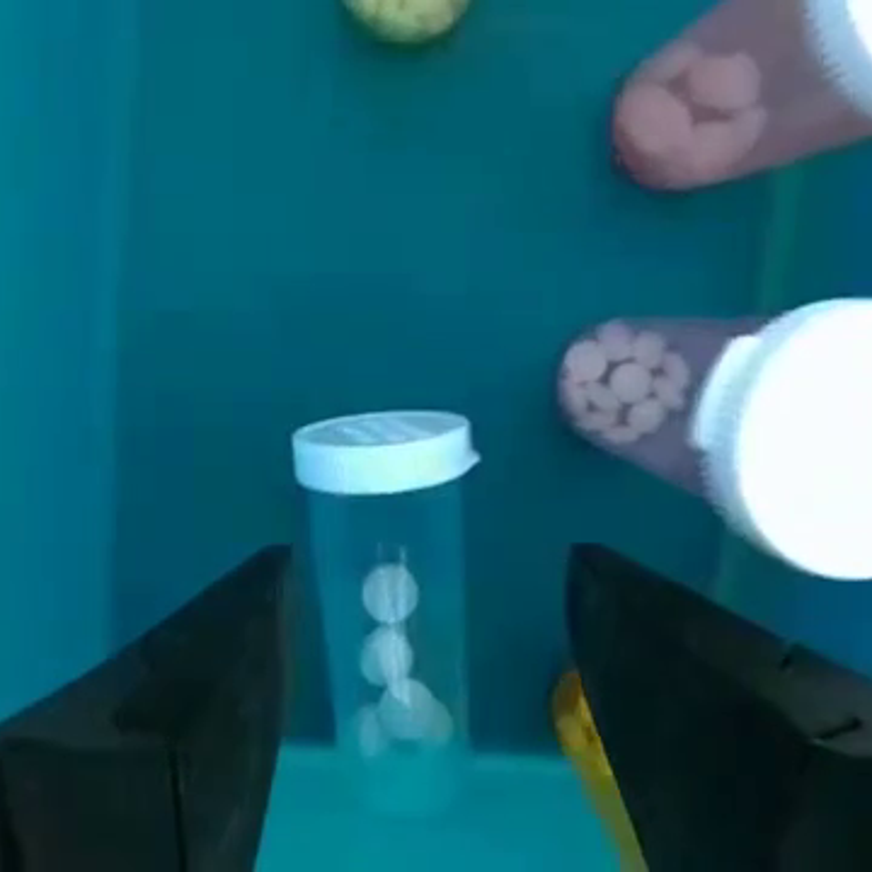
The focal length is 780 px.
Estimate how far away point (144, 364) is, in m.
0.129
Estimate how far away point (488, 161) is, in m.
0.127
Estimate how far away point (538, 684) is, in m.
0.139
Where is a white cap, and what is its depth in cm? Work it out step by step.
Position in the image: (383, 451)
Opposite edges: (293, 457), (470, 449)
Span in the image = sqrt((470 - 293)**2 + (457 - 449)**2) = 177 px
Real span ~ 2.4 cm
Depth = focal length * real span / span in the image = 780 * 2.4 / 177 = 10.6 cm
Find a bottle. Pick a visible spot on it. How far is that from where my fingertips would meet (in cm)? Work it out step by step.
Where the fingertips would meet: at (427, 574), depth ~ 10.9 cm
Bottle: at (819, 415), depth ~ 7.0 cm
Ahead = object depth - fingertip depth = 7.0 - 10.9 = -3.9 cm
Right of the fingertips ~ 3.2 cm
Down from the fingertips ~ -2.1 cm
Straight-line distance = sqrt(ahead**2 + right**2 + down**2) = sqrt((-3.9)**2 + 3.2**2 + (-2.1)**2) = 5.5 cm
